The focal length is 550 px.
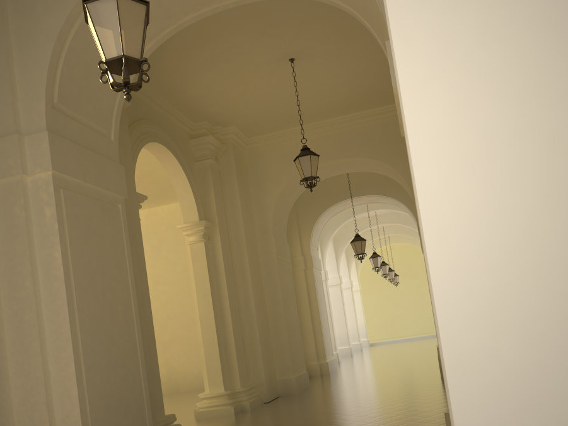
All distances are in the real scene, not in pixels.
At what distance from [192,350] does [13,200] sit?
13.9 meters

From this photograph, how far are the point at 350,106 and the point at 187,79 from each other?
4158 millimetres

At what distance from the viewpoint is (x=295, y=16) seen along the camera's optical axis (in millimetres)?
9527

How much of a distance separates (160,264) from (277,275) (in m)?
7.23

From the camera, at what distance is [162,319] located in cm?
1940

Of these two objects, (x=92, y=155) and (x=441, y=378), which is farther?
(x=441, y=378)

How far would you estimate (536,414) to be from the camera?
1.28ft

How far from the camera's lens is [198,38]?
9.75 metres

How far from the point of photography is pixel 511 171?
16.9 inches

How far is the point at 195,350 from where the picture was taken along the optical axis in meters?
18.9

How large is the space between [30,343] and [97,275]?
1.06 m

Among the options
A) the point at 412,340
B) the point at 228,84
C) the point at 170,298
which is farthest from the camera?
the point at 412,340

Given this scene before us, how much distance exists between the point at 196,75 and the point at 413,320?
1225 inches

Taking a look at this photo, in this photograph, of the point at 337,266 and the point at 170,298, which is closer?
the point at 170,298

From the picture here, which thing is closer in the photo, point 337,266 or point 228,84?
point 228,84

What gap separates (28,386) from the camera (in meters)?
5.50

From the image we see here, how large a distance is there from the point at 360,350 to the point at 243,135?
1901cm

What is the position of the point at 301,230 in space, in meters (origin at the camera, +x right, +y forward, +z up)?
(0.59, 18.62, -0.59)

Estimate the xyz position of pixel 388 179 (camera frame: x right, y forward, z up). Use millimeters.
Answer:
(3367, 18161, 1045)

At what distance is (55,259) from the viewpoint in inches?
227

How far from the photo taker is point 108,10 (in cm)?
395

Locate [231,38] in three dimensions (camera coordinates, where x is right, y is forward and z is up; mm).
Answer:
(-875, 9873, 2902)

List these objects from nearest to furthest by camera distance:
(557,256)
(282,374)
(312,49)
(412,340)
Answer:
1. (557,256)
2. (312,49)
3. (282,374)
4. (412,340)
